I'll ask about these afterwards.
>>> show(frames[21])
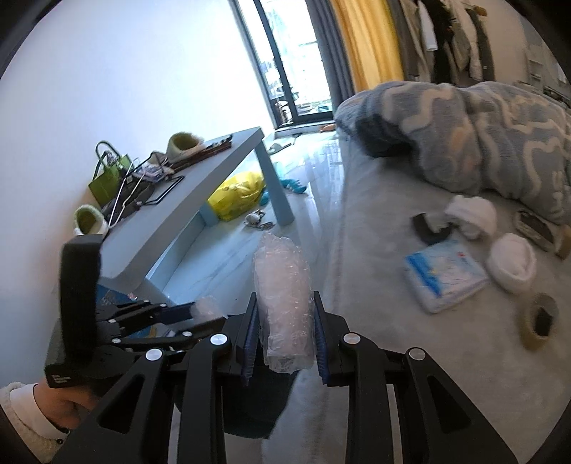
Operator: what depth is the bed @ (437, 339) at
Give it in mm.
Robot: Approximately 123 millimeters.
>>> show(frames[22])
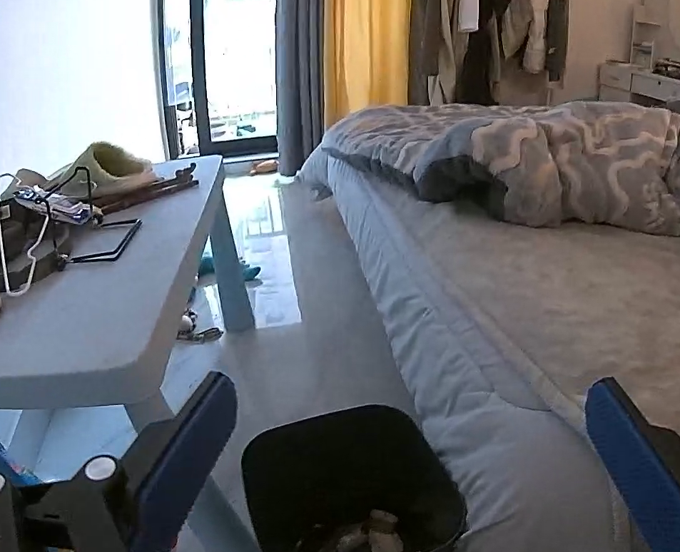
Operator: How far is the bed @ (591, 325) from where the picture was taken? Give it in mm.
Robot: Approximately 378 millimeters.
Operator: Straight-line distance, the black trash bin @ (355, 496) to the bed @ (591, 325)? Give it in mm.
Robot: Approximately 444 millimeters.
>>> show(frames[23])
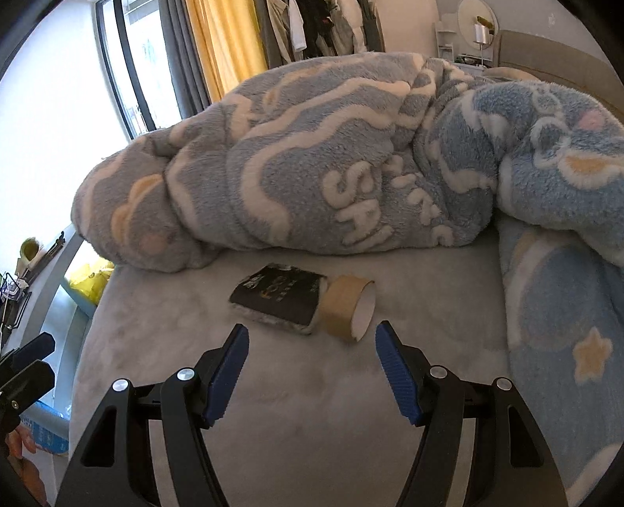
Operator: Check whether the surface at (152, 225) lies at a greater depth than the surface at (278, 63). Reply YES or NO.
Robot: NO.
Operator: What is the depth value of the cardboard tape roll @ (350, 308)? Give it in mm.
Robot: Approximately 138 millimeters.
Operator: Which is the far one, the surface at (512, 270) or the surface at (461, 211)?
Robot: The surface at (461, 211).
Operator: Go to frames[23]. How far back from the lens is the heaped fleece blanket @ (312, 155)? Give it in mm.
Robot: Approximately 189 millimeters.
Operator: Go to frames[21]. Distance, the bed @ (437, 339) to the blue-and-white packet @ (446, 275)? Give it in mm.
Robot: Approximately 53 millimeters.
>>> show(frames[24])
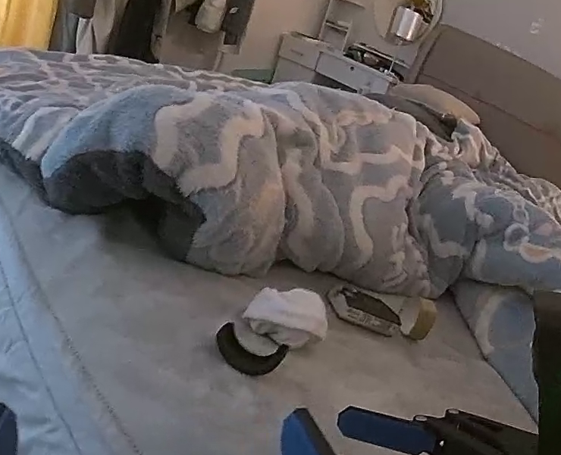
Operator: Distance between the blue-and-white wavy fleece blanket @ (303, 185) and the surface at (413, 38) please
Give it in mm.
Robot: Approximately 2110 millimeters.
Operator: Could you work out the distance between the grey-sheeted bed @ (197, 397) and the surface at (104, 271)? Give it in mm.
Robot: Approximately 143 millimeters.
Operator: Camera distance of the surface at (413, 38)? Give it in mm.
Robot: Approximately 2219 millimeters.
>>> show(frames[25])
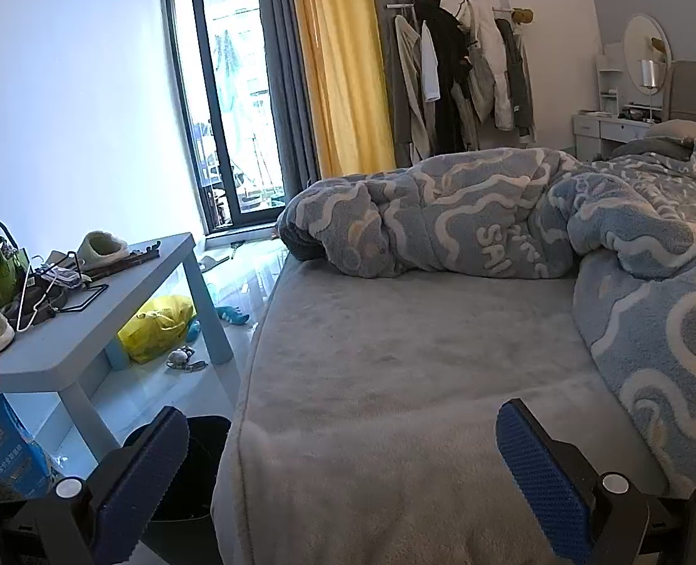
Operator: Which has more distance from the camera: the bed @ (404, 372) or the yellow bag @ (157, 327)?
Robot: The yellow bag.
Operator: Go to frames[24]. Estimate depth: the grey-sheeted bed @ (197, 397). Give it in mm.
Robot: Approximately 281 millimeters.
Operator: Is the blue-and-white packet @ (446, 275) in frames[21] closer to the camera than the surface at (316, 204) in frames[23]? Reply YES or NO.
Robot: YES.
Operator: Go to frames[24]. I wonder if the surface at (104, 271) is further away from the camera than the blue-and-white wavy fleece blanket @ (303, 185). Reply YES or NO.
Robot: NO.
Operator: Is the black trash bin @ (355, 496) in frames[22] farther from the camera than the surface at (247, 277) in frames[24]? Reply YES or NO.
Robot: YES.
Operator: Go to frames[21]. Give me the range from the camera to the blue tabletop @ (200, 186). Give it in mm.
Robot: Approximately 478 millimeters.
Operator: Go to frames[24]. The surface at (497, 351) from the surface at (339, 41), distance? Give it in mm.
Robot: Approximately 2412 millimeters.
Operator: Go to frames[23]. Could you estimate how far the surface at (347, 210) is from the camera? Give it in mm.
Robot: Approximately 199 millimeters.
